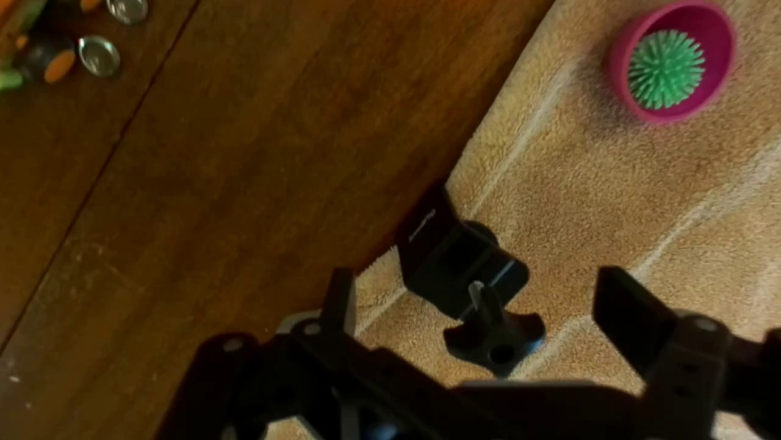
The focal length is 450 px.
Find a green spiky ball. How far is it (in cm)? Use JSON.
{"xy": [667, 68], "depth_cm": 22.1}
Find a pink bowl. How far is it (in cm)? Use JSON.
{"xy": [723, 55], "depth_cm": 22.3}
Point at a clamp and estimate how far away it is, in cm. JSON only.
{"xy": [454, 263], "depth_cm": 23.2}
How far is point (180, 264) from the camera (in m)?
0.295
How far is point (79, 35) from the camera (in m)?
0.231
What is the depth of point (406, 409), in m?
0.081
